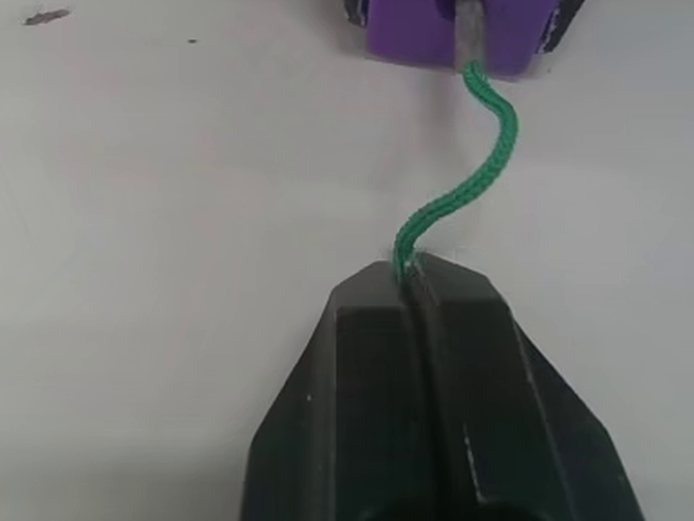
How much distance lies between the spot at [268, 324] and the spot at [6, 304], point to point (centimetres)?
3.6 cm.

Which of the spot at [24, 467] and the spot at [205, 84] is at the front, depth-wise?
The spot at [24, 467].

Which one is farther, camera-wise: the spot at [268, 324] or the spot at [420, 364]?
The spot at [268, 324].

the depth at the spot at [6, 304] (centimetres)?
9.7 cm.

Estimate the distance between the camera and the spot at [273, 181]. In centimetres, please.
10.9 cm.

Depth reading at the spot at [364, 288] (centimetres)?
8.9 cm.

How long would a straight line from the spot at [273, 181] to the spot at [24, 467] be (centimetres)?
5.1 cm.

